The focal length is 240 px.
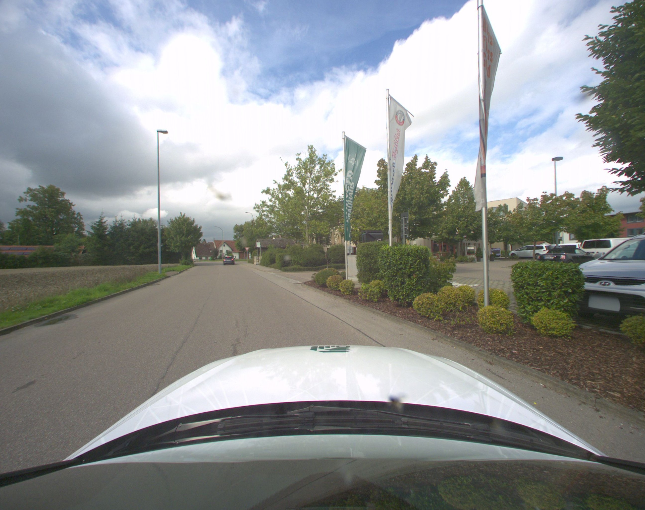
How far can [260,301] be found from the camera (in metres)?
8.38

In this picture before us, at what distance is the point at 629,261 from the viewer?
14.5 ft

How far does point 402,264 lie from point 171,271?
2874cm

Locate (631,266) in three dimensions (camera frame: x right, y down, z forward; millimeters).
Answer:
(5222, 218, 4133)

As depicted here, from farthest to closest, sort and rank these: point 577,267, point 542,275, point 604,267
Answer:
1. point 577,267
2. point 604,267
3. point 542,275

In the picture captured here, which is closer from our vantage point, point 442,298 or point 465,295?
point 442,298

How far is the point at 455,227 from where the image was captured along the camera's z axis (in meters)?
26.2

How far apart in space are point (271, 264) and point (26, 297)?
19.4 m

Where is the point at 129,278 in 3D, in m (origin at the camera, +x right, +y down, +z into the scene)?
(-12.13, 1.51, 14.82)

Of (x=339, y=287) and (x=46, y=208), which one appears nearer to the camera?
(x=339, y=287)

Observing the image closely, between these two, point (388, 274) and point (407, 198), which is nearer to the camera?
point (388, 274)

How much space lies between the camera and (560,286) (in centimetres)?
390

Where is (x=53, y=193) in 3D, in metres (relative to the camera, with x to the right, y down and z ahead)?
(-75.39, -16.39, 66.54)

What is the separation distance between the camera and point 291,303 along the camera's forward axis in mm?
7716

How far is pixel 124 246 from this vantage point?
136ft

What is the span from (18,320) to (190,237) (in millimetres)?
40889

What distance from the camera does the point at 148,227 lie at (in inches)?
1746

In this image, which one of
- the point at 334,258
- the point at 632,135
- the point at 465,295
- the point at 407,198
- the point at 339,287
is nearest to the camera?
the point at 632,135

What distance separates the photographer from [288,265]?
22.1 metres

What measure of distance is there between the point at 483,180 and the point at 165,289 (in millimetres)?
14448

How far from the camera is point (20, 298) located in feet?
26.1

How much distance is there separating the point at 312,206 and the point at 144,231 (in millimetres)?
35217

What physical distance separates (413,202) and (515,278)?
29.1ft
